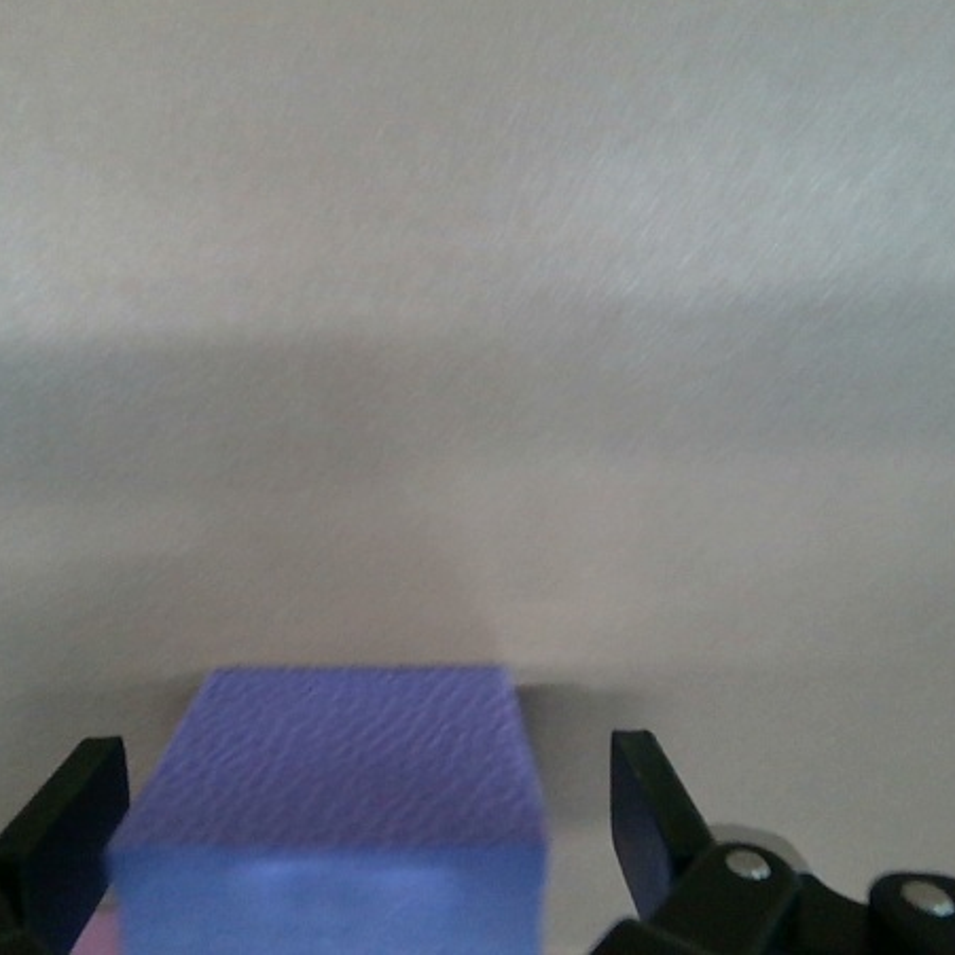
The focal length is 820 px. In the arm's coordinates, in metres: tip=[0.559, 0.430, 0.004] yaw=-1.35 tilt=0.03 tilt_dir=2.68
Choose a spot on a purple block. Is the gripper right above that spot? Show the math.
Purple block: at (329, 814)
Going straight down, the gripper lands at: (370, 748)
Error right in the image ≈ -0.004 m
Error up in the image ≈ 0.010 m (measured in the arm's xy plane; from this camera angle, the point appears below the landing spot)
Image right, in the arm's axes = (cos(yaw), sin(yaw)) = (cos(-1.35), sin(-1.35)) = (0.219, -0.976)
Image up, in the arm's axes = (-sin(yaw), cos(yaw)) = (0.976, 0.219)
Move = error right × image right + error up × image up = -0.004 × (0.219, -0.976) + 0.010 × (0.976, 0.219) = (0.009, 0.006) m
Target = tip + move = (0.559, 0.430) + (0.009, 0.006) = (0.568, 0.436) m
Length of the move = √(0.009² + 0.006²) = 0.011 m
Lined up (within 0.02 m)? 0.011 < 0.02, so yes
